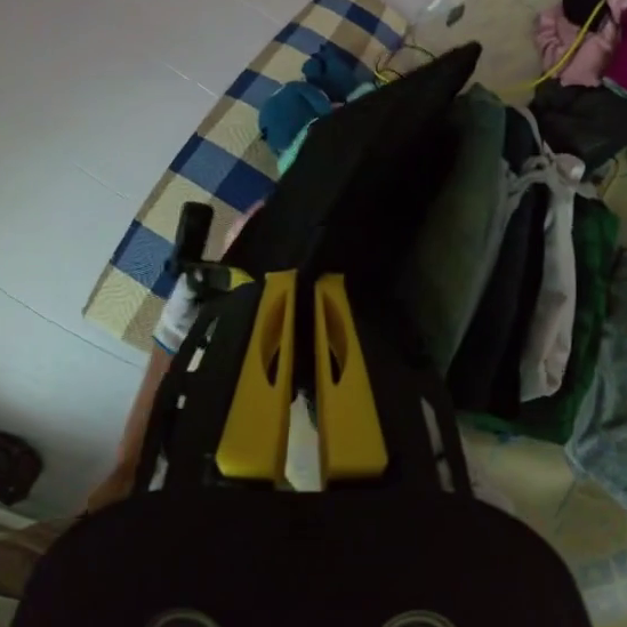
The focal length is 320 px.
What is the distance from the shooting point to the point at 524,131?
21.7cm

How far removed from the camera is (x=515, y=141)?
0.21 meters

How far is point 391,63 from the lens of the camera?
97.1cm

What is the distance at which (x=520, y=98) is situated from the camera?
0.43 metres
